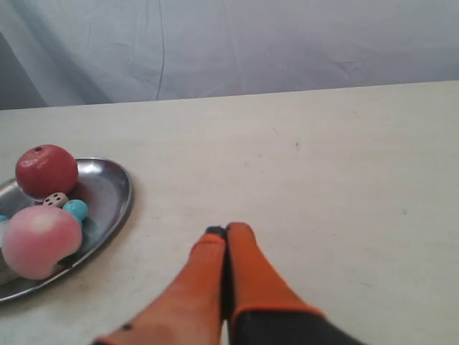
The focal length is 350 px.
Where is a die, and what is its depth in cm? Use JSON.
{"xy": [58, 199], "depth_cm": 47.4}
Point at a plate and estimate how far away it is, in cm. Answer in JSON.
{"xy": [104, 187], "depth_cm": 51.8}
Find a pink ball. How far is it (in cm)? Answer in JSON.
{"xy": [41, 233], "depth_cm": 35.8}
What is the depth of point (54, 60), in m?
0.958
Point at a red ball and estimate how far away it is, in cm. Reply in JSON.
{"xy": [46, 169], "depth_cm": 48.5}
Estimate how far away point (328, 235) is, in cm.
37.4
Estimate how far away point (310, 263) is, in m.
0.351
